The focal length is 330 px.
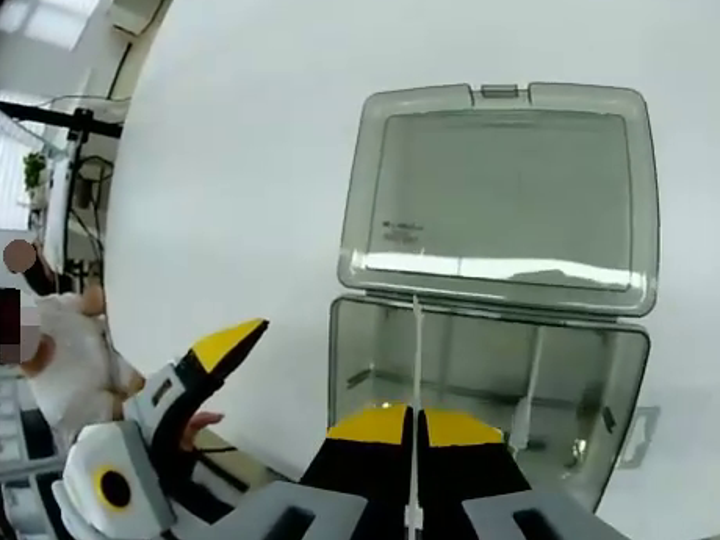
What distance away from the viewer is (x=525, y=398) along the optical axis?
0.167m

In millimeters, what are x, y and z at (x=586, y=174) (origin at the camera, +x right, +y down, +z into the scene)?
(109, -47, 130)

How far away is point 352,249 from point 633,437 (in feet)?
0.586

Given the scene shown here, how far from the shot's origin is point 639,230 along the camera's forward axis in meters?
0.113

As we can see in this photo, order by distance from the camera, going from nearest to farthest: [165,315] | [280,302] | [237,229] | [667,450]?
[667,450], [280,302], [237,229], [165,315]

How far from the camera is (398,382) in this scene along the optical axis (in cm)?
20.8

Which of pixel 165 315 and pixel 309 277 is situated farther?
pixel 165 315

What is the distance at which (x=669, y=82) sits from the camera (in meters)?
0.111

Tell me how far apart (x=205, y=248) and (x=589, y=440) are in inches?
14.21

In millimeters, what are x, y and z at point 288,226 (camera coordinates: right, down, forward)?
(-56, -34, 255)

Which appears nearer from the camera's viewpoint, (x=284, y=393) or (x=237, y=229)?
(x=284, y=393)

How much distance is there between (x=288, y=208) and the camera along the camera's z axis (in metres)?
0.255

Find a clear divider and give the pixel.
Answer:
(407, 346)

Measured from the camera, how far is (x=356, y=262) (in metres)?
0.183

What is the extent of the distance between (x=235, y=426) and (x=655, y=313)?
0.370 m

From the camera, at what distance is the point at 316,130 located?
24.2cm

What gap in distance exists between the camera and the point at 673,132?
0.379ft
